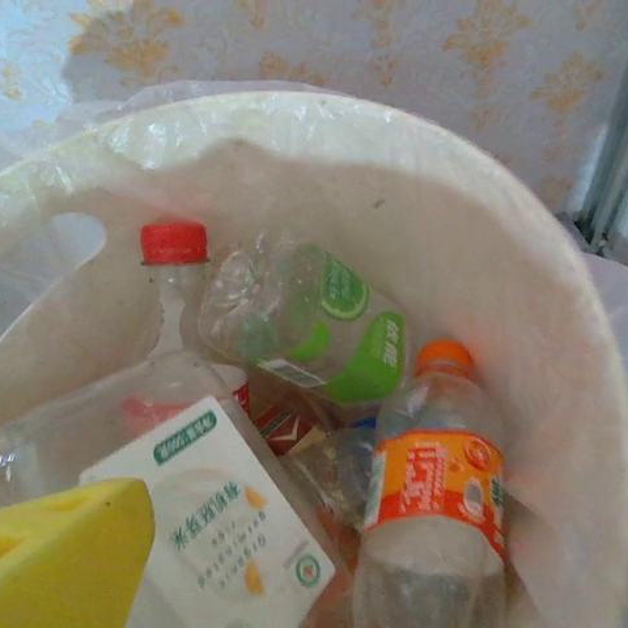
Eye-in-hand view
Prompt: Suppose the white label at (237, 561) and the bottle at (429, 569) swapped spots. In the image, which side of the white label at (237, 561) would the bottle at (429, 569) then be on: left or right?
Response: Left.

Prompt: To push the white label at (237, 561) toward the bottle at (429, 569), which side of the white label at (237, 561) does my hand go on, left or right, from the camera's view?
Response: Left.

